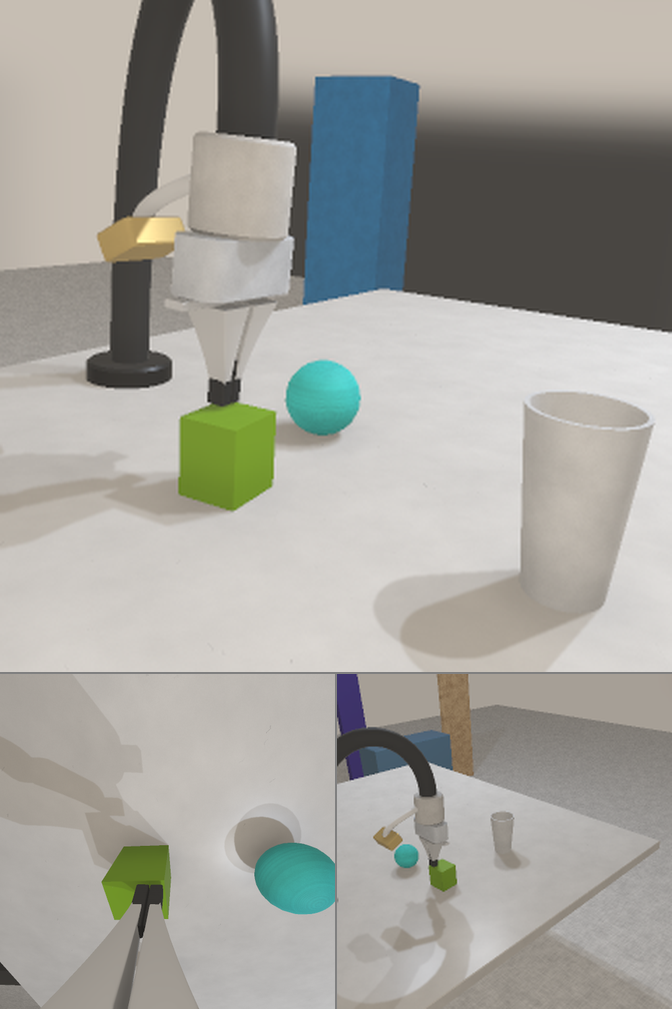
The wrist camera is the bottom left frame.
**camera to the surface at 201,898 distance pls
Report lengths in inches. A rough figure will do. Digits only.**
8

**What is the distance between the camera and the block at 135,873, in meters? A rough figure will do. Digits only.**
0.14

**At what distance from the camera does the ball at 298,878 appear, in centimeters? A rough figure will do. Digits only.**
12

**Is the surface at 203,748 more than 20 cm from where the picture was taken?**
No

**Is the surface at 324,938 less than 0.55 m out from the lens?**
Yes

